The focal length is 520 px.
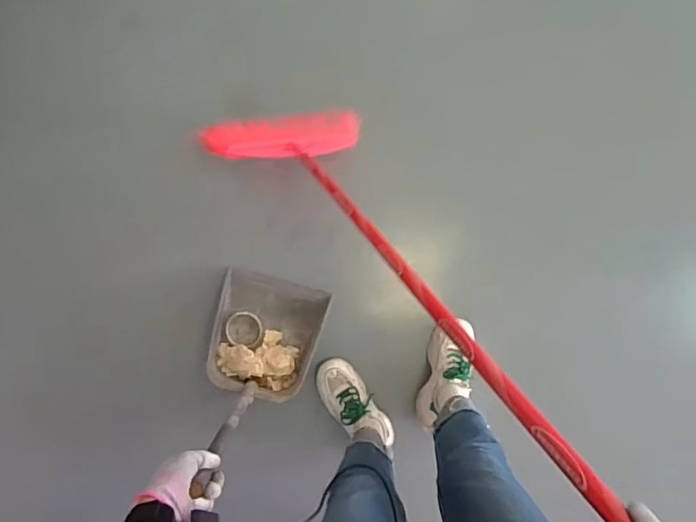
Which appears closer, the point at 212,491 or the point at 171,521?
the point at 171,521

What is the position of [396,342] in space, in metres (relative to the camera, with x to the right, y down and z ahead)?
(0.106, 0.195, 1.234)

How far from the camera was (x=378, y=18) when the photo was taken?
2.360m

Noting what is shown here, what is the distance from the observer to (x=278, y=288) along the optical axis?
1.215m

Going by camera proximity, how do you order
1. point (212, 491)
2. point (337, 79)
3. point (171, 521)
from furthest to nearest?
point (337, 79) > point (212, 491) > point (171, 521)

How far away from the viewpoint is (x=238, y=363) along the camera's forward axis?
1113 millimetres

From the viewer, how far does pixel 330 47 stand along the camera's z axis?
218.5cm

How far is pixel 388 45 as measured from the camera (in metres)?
2.370

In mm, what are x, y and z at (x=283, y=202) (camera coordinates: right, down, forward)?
(-154, -129, 1190)

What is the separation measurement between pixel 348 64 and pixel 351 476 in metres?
1.858

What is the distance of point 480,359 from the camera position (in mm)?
588

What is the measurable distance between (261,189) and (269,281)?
211 mm

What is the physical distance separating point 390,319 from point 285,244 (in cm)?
30.3

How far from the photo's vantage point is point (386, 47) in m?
2.377

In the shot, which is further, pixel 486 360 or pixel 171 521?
pixel 486 360

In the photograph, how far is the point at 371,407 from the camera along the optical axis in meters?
1.125

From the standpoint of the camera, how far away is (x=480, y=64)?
237.3 centimetres

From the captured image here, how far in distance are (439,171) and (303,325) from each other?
55.39 inches

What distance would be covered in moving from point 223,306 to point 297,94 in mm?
1292

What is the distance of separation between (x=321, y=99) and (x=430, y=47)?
0.530m

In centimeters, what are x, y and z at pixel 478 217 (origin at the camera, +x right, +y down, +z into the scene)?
(53.7, -17.4, 231.9)

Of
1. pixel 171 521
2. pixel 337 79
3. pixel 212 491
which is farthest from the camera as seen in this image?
pixel 337 79

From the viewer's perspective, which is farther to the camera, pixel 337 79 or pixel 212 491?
pixel 337 79
